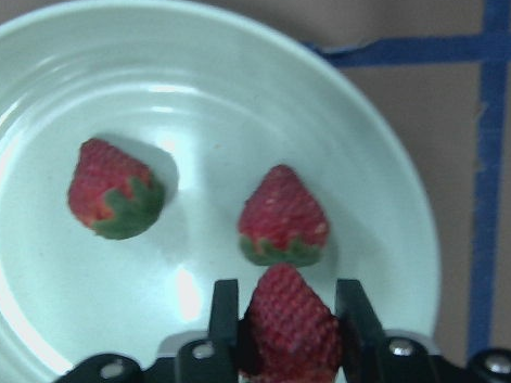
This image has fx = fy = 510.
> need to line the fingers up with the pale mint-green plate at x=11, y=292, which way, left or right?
Left
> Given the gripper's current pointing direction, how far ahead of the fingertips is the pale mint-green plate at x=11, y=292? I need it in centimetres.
4.2 cm
